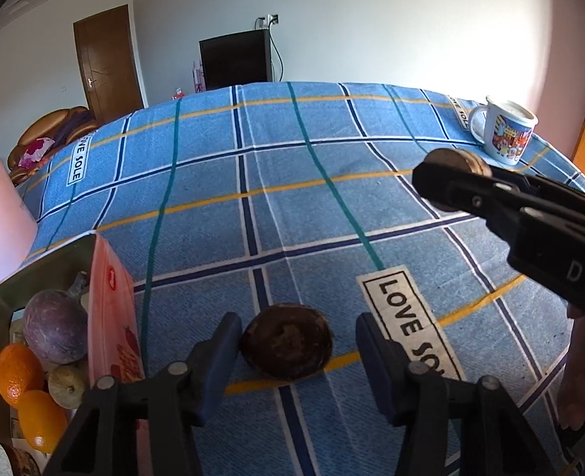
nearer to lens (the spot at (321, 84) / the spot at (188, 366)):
the spot at (188, 366)
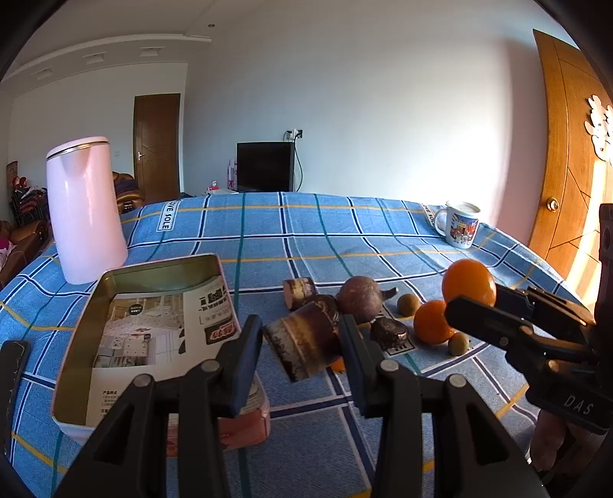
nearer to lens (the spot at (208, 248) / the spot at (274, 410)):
the spot at (274, 410)
